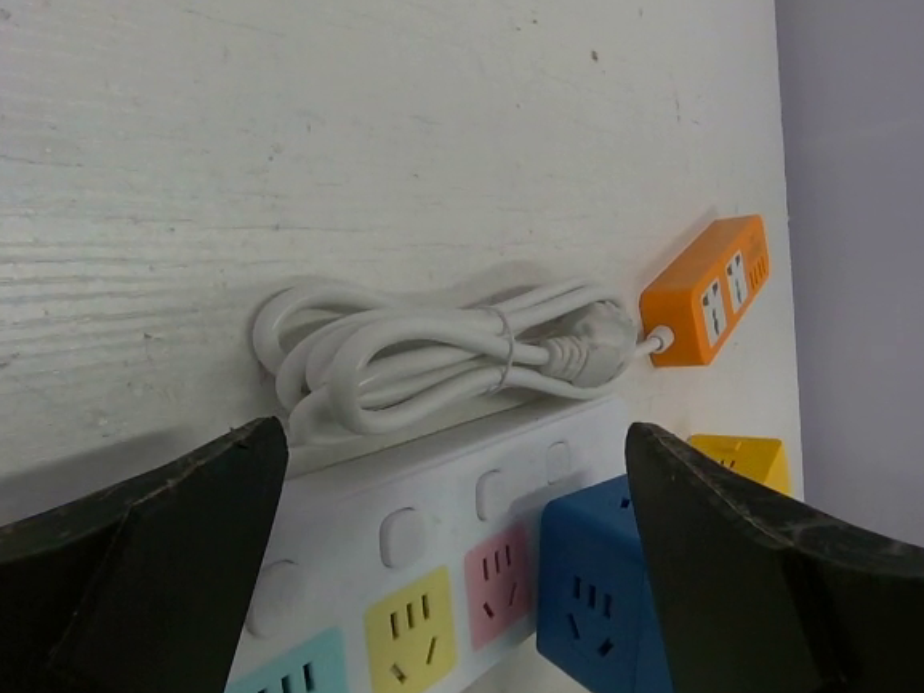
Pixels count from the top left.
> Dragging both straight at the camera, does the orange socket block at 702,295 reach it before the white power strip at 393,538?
no
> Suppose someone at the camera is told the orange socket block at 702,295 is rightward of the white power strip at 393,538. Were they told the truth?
yes
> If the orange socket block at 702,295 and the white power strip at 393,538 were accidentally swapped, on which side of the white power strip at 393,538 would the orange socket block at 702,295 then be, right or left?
left
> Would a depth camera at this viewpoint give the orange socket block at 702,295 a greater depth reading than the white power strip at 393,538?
yes
